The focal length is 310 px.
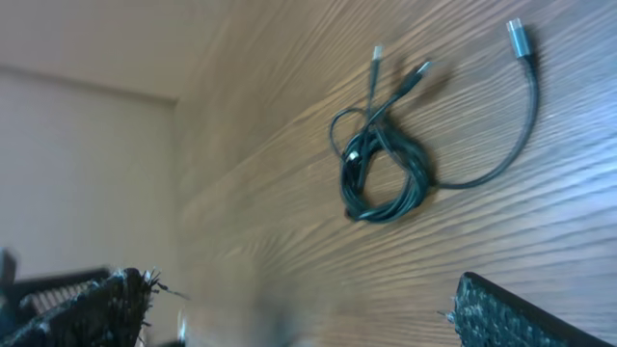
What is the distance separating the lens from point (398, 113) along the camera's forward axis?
1.077 ft

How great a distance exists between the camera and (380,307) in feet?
1.11

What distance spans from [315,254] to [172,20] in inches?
26.22

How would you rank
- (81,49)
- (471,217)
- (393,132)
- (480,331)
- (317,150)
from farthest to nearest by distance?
(81,49), (317,150), (393,132), (471,217), (480,331)

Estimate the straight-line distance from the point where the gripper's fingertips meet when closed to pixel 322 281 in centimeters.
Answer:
34.1

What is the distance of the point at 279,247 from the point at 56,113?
851 millimetres

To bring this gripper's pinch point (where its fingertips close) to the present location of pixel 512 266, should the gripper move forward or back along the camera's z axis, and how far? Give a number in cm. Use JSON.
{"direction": "forward", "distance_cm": 14.3}

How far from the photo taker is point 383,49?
347mm

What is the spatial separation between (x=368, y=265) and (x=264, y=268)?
24.0 cm

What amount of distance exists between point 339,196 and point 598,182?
0.24m

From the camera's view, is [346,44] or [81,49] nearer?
[346,44]

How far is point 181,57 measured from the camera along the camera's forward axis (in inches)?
34.50

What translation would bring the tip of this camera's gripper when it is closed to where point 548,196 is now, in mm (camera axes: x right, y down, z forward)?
(173, -18, 127)

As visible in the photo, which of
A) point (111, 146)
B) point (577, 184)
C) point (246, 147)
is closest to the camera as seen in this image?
point (577, 184)

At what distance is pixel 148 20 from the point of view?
74.1 centimetres

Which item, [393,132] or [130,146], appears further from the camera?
[130,146]

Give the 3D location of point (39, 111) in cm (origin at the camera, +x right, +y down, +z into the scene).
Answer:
(-76.3, -17.4, 88.6)

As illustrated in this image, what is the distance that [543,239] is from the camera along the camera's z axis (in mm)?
223

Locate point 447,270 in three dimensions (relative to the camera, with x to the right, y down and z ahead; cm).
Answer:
(12.7, 8.8, 27.9)

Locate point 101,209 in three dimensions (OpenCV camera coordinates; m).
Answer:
(-0.589, 0.109, 0.896)

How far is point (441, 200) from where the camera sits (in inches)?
11.26

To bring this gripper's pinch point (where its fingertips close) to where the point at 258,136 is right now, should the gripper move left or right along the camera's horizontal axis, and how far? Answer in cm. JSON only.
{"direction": "left", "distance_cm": 8.5}

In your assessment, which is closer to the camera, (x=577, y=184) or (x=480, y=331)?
(x=480, y=331)

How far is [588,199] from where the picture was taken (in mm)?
204

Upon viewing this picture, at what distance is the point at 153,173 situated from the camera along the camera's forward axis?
1.01m

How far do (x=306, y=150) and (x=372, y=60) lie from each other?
15.6 centimetres

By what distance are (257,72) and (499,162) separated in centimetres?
45.3
